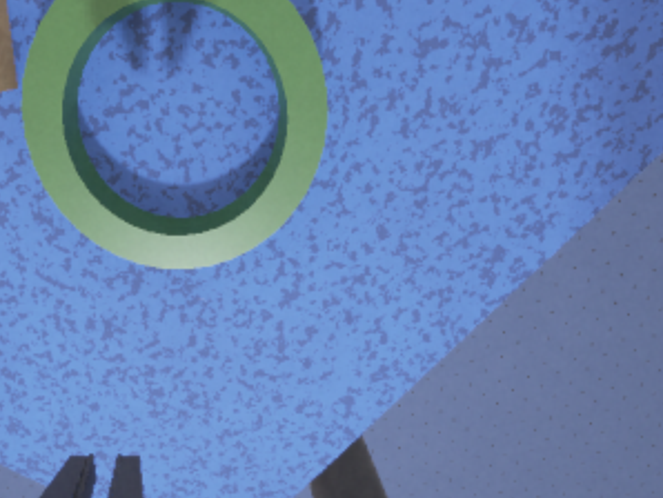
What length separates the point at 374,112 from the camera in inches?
8.54

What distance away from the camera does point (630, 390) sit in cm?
139.0

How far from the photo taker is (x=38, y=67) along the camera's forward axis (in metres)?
0.16

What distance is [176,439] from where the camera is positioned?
24.6 centimetres

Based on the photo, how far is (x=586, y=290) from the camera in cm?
126.6

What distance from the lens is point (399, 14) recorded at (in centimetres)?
20.8
